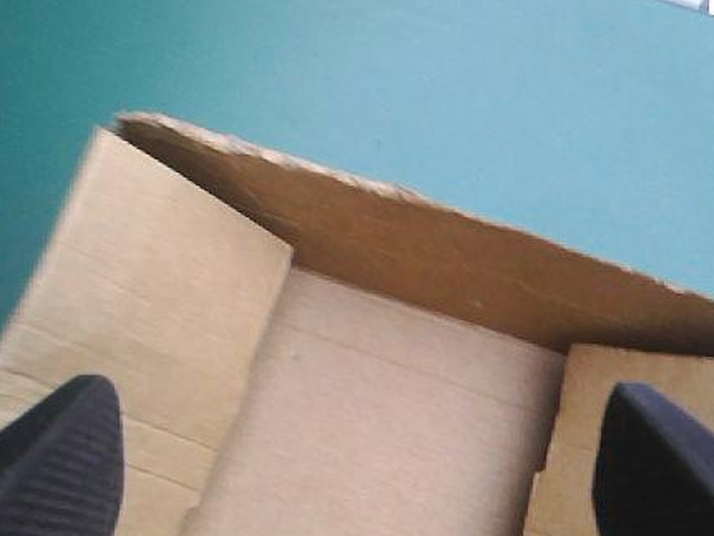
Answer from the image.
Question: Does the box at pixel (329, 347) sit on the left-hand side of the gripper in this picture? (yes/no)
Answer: yes

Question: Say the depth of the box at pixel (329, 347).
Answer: around 41 cm

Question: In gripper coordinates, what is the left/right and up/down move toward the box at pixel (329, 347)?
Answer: left: 1 cm, down: 13 cm

